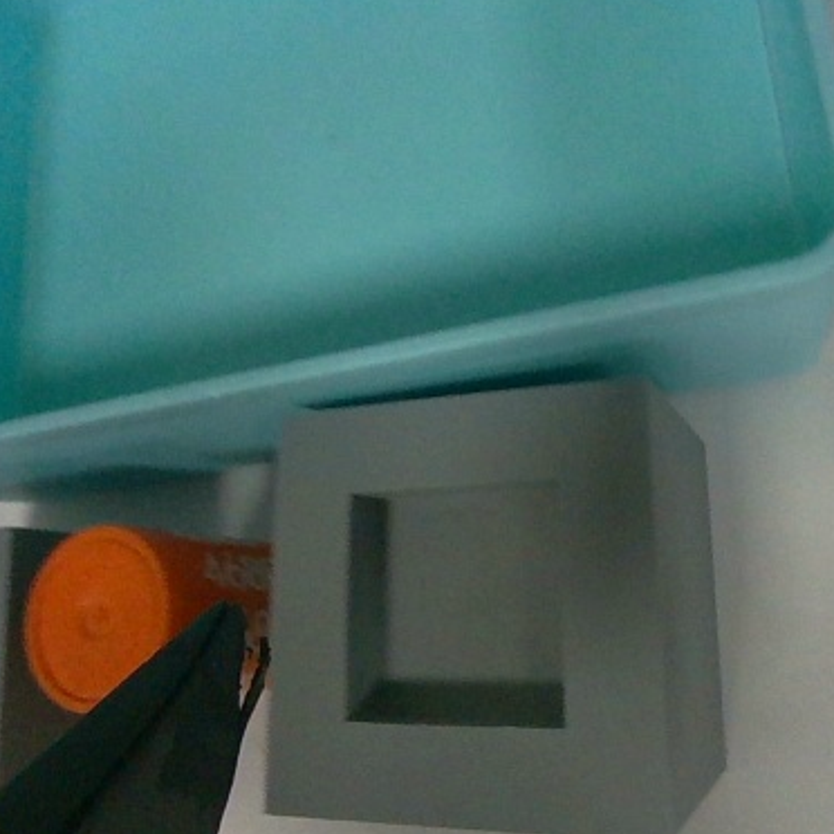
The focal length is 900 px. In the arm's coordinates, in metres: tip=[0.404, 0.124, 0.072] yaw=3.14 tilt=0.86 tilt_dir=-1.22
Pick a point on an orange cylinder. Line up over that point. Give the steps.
Orange cylinder: pixel (117, 590)
Going straight down, the gripper lands at: (702, 634)
Offset right in the image ≈ -0.140 m
Offset up in the image ≈ 0.009 m
Image right, in the arm's axes = (cos(yaw), sin(yaw)) = (cos(3.14), sin(3.14)) = (-1.000, 0.002)
Image up, in the arm's axes = (-sin(yaw), cos(yaw)) = (-0.002, -1.000)
Move = offset right × image right + offset up × image up = -0.140 × (-1.000, 0.002) + 0.009 × (-0.002, -1.000) = (0.140, -0.009) m
New position = tip + move = (0.404, 0.124) + (0.140, -0.009) = (0.544, 0.115) m
Length of the move = √(0.140² + (-0.009)²) = 0.140 m
Lined up before moving (within 0.02 m)? 0.140 ≥ 0.02, so no
